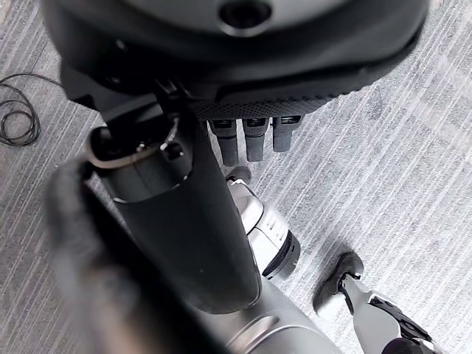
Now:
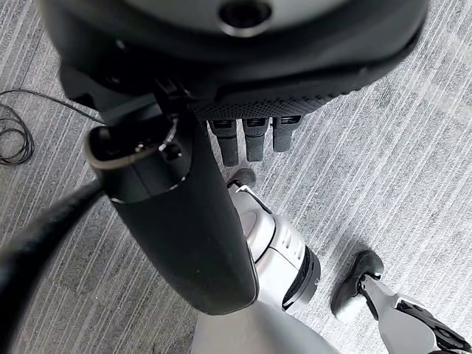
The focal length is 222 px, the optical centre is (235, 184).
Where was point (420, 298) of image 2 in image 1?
[396, 300]
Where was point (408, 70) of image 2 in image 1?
[399, 87]
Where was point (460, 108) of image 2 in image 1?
[445, 125]
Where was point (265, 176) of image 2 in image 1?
[260, 175]
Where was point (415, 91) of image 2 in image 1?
[405, 107]
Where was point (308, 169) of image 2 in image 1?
[301, 171]
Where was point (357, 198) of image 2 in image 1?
[344, 202]
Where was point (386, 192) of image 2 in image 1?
[372, 199]
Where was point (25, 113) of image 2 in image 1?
[34, 97]
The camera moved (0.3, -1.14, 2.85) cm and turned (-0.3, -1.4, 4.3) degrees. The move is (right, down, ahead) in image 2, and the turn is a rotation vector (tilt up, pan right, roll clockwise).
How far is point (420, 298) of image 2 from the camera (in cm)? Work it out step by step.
Same point in image 1: (396, 300)
Lens distortion: small
Without the rotation = (396, 300) rotated by (0.3, 1.4, -4.3) degrees = (412, 288)
Shift in y = 288 - 298 = -10 px
Pixels from centre = 288 - 184 = 104 px
Depth = (focal length · move down - pixels from centre · move ahead) / shift = (222 · (-1.14) - 104 · 2.85) / (-10) = (-253.08 - 296.4) / (-10) = -549.48 / (-10) = 54.9 cm
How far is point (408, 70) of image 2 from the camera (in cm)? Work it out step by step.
Same point in image 1: (399, 87)
Lens distortion: small
Without the rotation = (399, 87) rotated by (0.3, 1.4, -4.3) degrees = (400, 71)
Shift in x = 400 - 408 = -8 px, too small to triangulate
Estimated depth ≈ 49.2 cm
